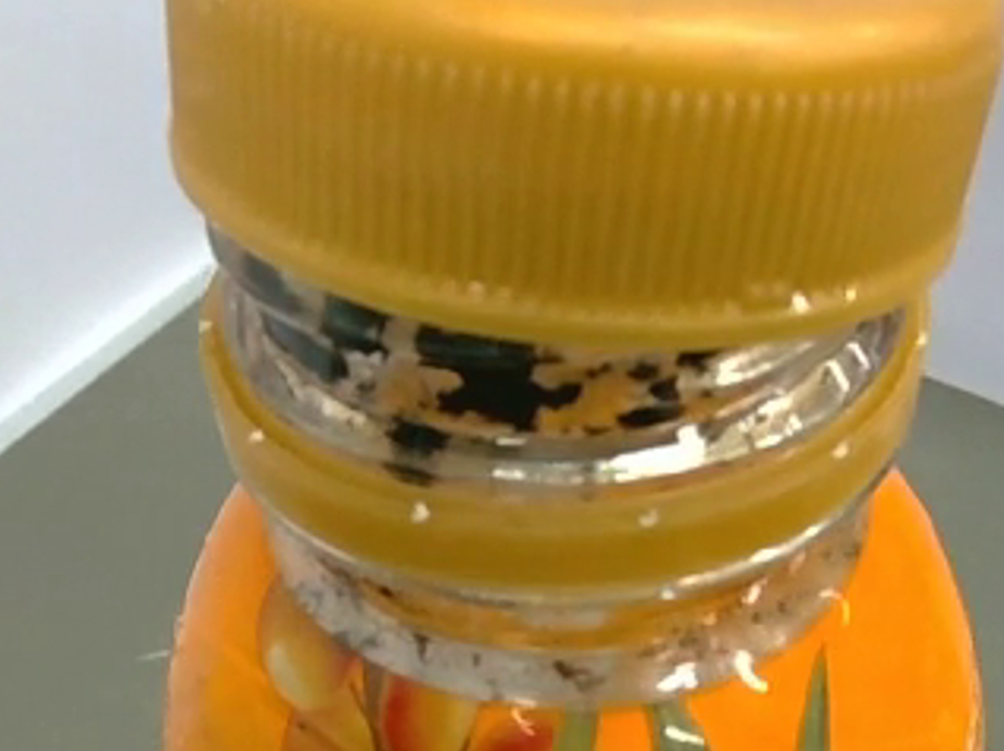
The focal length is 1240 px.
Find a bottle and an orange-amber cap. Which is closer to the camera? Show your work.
Bottle: at (576, 689), depth ≈ 6.8 cm
Orange-amber cap: at (557, 83), depth ≈ 4.4 cm
Compare the depths: 4.4 < 6.8
Closer to the camera: orange-amber cap
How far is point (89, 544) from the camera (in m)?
0.723
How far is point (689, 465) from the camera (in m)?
0.060
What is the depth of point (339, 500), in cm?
6.3
